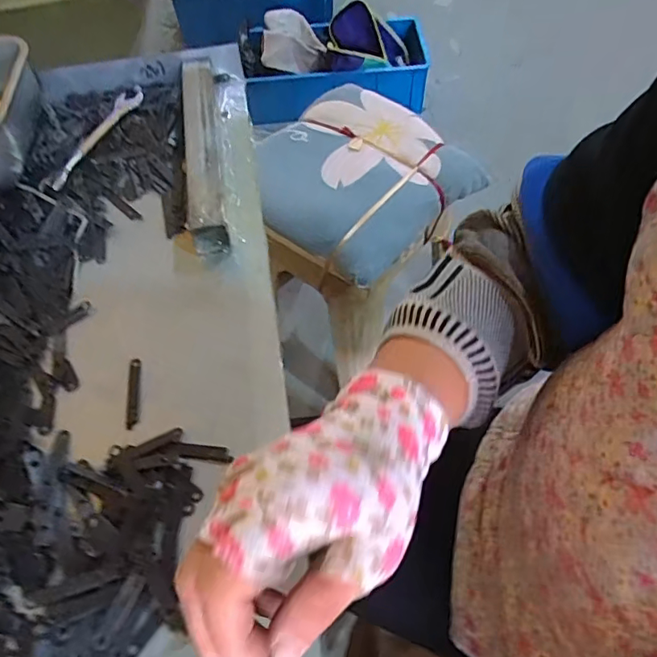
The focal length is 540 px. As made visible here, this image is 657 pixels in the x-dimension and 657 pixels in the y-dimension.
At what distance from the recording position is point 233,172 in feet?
1.59

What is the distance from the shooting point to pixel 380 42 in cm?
183.2

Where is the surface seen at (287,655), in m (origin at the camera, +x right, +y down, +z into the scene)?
(-0.016, 0.126, 0.208)

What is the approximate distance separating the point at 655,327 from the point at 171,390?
0.949ft

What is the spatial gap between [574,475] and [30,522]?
0.30m

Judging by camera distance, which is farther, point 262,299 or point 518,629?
point 262,299

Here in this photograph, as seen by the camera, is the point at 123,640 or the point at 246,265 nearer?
the point at 123,640

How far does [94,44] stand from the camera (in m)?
1.48

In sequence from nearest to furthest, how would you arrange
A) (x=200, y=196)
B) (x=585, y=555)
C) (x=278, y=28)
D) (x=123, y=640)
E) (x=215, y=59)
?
(x=585, y=555)
(x=123, y=640)
(x=200, y=196)
(x=215, y=59)
(x=278, y=28)

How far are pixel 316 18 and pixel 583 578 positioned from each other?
6.841ft

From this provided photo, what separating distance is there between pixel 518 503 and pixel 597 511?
6.5cm

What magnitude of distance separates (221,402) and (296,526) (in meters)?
0.18

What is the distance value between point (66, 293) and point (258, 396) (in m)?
0.18

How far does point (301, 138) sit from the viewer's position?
3.001ft

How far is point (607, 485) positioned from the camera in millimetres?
226

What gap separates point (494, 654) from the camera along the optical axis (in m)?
0.36

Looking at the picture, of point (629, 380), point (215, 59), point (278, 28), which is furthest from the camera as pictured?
point (278, 28)

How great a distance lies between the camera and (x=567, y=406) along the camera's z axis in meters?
0.27

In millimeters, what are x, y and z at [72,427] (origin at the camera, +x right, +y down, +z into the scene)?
(-170, 66, 360)

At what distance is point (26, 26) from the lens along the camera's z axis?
1334 mm

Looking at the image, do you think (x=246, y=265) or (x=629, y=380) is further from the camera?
(x=246, y=265)

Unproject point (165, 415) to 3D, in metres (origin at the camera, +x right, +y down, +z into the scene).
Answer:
(-0.109, 0.058, 0.360)

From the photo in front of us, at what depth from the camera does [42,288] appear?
0.42m
